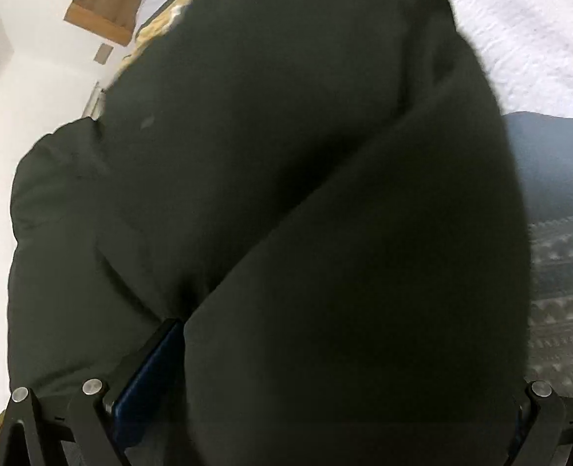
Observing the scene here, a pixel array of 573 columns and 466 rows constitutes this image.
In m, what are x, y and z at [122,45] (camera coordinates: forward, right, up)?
(1.250, -0.926, 1.005)

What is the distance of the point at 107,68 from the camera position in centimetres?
144.3

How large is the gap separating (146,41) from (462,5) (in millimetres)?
1087

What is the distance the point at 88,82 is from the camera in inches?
58.80

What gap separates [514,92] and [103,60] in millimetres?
2017

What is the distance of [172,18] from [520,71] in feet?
3.022

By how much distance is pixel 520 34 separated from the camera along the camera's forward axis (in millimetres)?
82

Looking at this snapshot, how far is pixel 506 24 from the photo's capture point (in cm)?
8.7

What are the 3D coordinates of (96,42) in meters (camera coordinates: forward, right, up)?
(1.219, -1.110, 1.061)

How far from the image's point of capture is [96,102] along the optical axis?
1546mm

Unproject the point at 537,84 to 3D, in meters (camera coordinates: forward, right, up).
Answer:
(0.077, 0.096, 0.059)

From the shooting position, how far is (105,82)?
1.547 m

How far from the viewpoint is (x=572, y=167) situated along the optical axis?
6.7 centimetres

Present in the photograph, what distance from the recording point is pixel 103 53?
4.325 feet

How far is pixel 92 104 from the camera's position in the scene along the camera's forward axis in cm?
152.6
